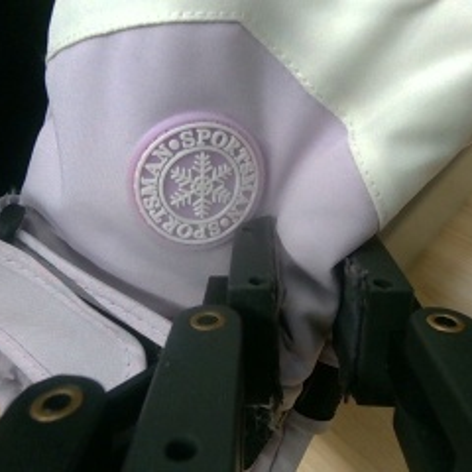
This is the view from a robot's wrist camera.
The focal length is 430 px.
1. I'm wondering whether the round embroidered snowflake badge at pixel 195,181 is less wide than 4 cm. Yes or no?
yes
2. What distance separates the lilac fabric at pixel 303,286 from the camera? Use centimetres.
~8.6 cm
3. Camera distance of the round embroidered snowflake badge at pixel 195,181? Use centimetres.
~8.3 cm
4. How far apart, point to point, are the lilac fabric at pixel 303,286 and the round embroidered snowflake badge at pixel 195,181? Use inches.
~1.2 in
